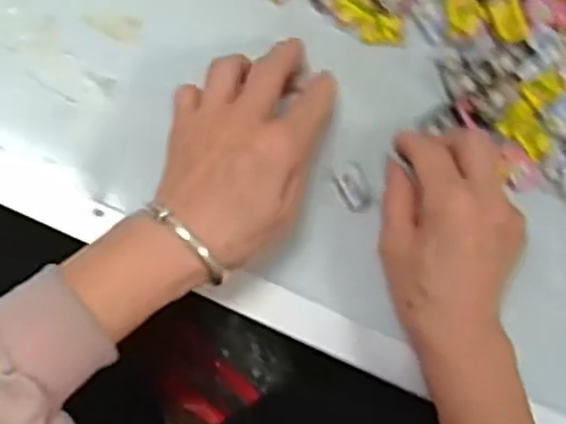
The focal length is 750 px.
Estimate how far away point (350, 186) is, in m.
0.45
